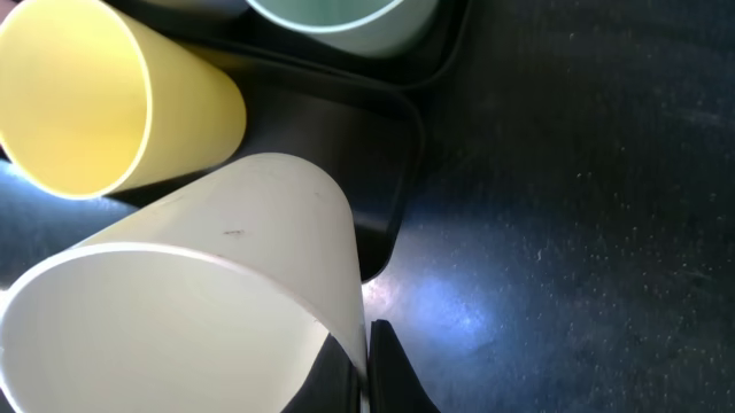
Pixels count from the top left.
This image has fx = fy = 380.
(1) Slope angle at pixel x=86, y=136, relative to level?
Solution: 76 degrees
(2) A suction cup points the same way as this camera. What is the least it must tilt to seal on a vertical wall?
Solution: 75 degrees
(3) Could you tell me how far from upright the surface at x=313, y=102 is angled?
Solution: 88 degrees
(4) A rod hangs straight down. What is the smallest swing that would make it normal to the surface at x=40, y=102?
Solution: 80 degrees
